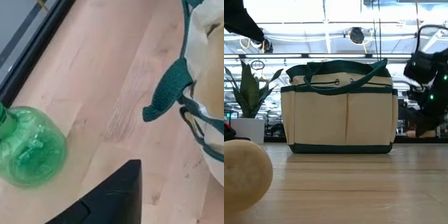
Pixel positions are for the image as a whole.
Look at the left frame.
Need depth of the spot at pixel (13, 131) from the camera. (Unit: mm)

Somewhere near 361 mm.

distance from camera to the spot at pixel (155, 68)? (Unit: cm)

Approximately 44.2 cm.

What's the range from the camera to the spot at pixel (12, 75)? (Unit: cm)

Roughly 50.0 cm from the viewpoint.

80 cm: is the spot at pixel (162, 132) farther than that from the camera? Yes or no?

no

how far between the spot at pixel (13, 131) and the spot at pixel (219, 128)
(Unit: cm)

roughly 23.3 cm

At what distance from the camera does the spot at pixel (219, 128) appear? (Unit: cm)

Somewhere near 20.8 cm.

